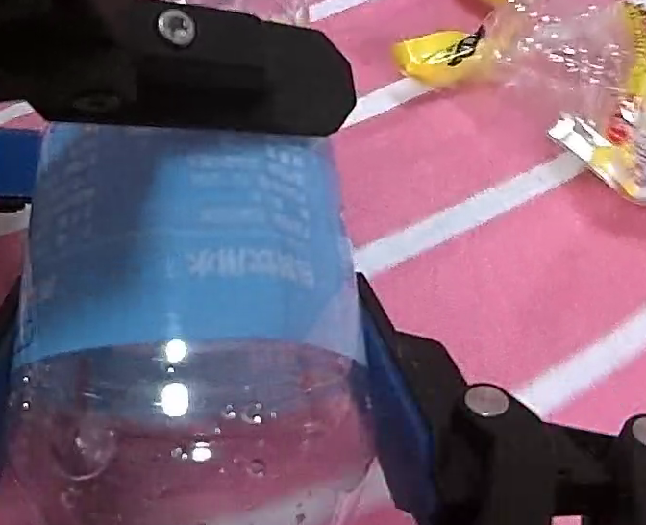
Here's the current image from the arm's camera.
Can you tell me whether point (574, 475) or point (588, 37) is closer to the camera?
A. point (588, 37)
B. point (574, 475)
B
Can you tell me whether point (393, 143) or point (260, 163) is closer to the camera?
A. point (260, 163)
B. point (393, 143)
A
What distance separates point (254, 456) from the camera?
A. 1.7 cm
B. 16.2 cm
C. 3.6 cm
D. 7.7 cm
D
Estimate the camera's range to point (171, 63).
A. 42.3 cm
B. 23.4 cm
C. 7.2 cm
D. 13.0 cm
C
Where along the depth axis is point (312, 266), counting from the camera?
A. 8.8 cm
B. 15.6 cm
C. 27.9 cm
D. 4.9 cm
A
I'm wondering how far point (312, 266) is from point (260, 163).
1.7 cm
